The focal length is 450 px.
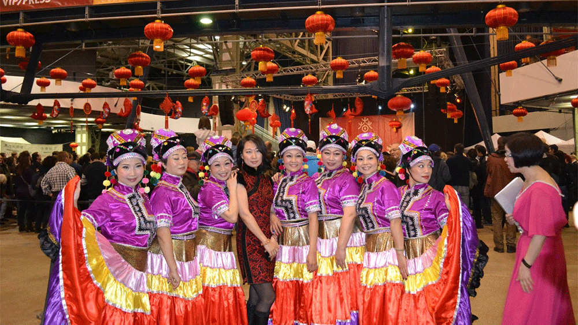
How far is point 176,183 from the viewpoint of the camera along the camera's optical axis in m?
3.20

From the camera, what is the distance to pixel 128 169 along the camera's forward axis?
9.78 ft

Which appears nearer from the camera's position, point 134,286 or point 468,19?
point 134,286

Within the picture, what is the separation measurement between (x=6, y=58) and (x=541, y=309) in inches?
705

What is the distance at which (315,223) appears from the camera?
332 cm

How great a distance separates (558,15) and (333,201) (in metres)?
4.84

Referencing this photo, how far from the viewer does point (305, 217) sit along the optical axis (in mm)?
3441

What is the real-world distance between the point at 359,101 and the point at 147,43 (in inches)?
373

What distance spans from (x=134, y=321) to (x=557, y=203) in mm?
2625

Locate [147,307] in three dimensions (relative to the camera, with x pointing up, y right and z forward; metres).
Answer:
(-0.94, -0.92, 2.92)

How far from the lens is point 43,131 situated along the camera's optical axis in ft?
76.5

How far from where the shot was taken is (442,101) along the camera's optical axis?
1497 centimetres

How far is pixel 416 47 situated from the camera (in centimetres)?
1959

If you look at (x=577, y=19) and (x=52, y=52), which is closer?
(x=577, y=19)

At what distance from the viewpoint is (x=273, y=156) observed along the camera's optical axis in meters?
6.88

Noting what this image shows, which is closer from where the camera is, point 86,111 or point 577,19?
point 577,19

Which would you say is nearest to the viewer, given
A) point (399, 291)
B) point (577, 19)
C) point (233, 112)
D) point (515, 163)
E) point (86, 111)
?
point (515, 163)

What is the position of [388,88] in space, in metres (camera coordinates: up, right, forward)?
(0.96, 1.29, 5.82)

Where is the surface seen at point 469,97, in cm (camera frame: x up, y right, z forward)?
(182, 507, 1263)

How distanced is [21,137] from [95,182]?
693 inches

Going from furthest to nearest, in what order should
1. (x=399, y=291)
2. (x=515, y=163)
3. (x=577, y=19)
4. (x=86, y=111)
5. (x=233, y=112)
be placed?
(x=233, y=112) > (x=86, y=111) > (x=577, y=19) > (x=399, y=291) > (x=515, y=163)

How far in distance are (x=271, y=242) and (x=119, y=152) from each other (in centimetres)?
122

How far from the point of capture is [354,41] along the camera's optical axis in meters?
16.6
